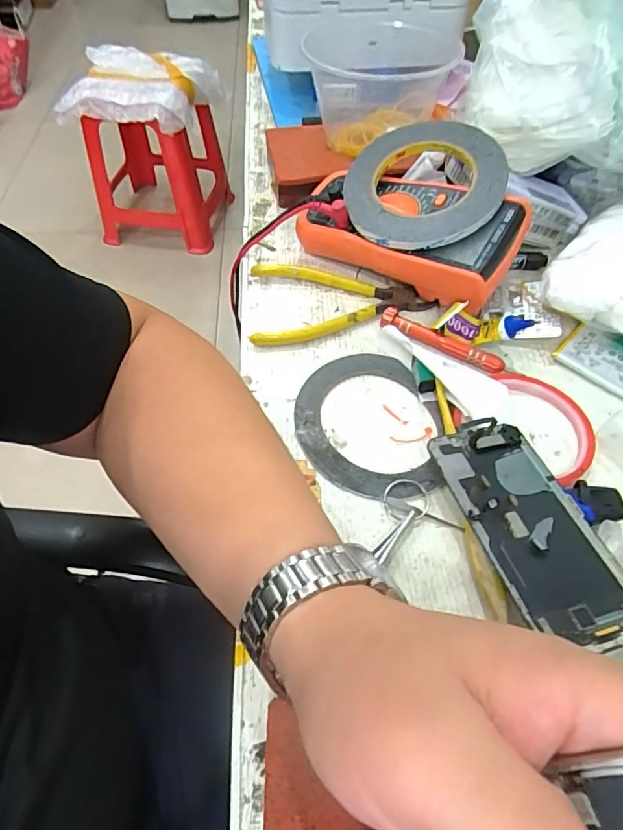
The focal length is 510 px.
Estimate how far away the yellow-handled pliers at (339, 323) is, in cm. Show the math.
Opposite edges: (249, 340), (435, 303)
Actual size across the view ≈ 15.5 cm
Size in the image = √((435 − 249)² + (340 − 303)²) = 190 px
Depth = focal length × actual size ÷ size in the image = 510 × 15.5 ÷ 190 = 41.6 cm
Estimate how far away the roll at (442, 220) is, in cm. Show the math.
Opposite edges: (343, 184), (507, 184)
Actual size across the view ≈ 13.0 cm
Size in the image = 507 − 343 = 164 px
Depth = focal length × actual size ÷ size in the image = 510 × 13.0 ÷ 164 = 40.4 cm
